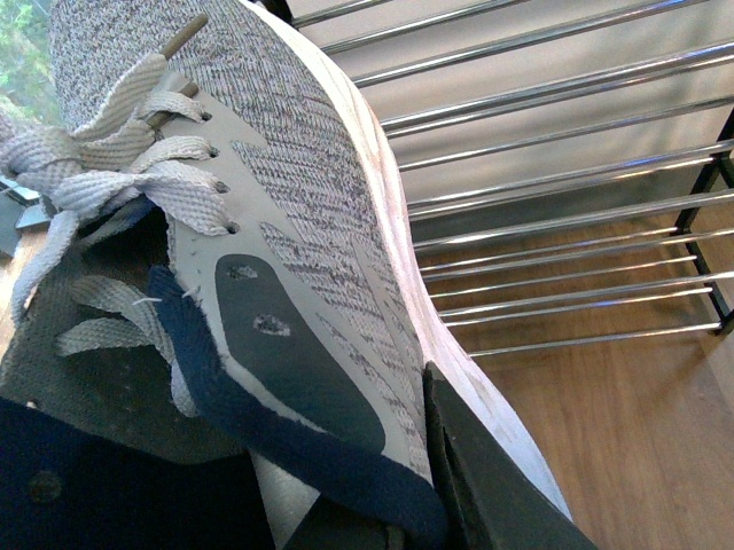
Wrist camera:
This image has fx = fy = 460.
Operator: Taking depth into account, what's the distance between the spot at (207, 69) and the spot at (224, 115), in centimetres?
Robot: 2cm
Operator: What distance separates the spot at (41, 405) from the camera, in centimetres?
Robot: 9cm
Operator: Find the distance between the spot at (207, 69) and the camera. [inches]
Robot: 4in
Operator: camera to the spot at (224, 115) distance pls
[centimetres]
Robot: 10cm
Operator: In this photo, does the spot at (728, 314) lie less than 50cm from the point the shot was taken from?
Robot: nope
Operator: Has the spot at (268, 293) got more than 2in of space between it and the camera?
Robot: yep
